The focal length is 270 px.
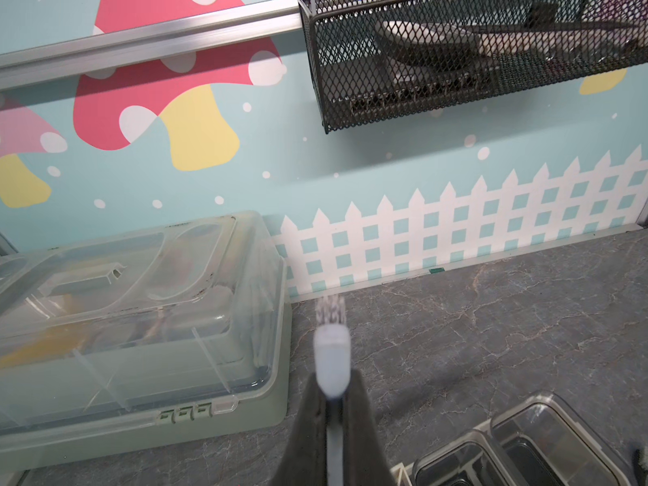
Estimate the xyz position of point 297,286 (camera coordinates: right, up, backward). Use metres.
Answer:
(-0.052, -0.081, -0.560)

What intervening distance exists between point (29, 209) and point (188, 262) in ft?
1.056

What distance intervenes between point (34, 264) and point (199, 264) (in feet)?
0.812

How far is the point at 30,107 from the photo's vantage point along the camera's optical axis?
360 millimetres

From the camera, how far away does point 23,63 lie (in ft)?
1.039

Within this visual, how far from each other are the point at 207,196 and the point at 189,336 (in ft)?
0.837

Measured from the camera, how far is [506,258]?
20.96 inches

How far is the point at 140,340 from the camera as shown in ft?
0.826

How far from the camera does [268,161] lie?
0.430 metres

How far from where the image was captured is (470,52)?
227mm

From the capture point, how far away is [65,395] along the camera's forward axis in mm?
278

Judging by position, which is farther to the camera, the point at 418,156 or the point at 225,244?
the point at 418,156

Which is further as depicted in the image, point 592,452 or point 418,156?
point 418,156

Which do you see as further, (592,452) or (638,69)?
(638,69)

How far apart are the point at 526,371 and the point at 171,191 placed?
577 mm

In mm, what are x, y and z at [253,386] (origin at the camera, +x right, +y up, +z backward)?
(-74, -141, -294)

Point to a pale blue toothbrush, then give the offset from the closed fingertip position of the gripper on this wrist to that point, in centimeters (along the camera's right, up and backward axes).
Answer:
(333, 361), offset (-0.1, 1.6, 1.6)

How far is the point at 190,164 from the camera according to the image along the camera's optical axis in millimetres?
420
